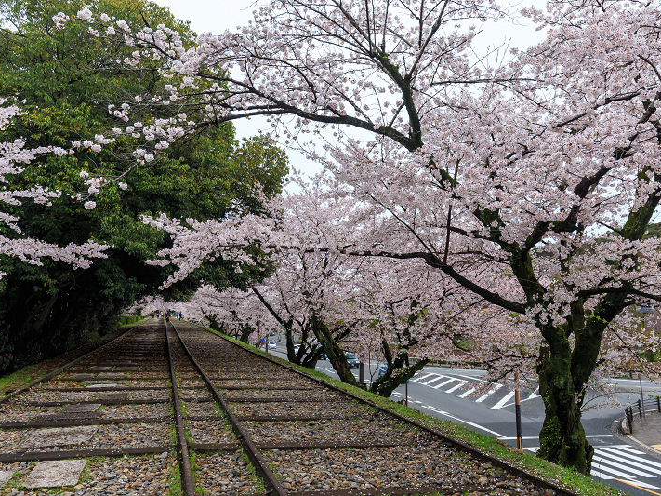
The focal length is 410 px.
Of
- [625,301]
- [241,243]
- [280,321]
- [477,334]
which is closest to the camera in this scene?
[625,301]

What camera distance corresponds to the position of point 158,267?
604 inches

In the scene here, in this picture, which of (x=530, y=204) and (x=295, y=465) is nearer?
(x=295, y=465)

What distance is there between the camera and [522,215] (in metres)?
6.64

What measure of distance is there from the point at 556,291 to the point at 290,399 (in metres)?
5.67

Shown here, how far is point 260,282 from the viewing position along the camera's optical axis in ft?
57.9

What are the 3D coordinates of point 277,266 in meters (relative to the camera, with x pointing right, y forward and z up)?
(-2.00, 15.56, -0.70)

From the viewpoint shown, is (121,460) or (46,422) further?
(46,422)

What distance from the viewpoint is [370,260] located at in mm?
12129

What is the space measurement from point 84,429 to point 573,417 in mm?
7905

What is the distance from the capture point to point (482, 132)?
6.16 metres

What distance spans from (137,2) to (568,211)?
15625 mm

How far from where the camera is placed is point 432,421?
25.5 ft

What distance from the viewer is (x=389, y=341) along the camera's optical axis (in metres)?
14.0

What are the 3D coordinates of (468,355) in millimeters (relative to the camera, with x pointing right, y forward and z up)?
(4347, 13093, -3380)

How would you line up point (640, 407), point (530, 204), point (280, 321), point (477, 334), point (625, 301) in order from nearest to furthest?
point (530, 204)
point (625, 301)
point (477, 334)
point (280, 321)
point (640, 407)

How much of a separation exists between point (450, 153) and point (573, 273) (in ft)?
11.5

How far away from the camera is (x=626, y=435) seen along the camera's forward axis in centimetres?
1977

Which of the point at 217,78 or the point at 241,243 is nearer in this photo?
the point at 217,78

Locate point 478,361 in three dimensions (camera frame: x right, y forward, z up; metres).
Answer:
(4.37, 12.27, -3.36)

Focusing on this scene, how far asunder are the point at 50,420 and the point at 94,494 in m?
3.43

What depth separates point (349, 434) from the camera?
6.51 metres

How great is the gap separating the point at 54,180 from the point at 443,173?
415 inches
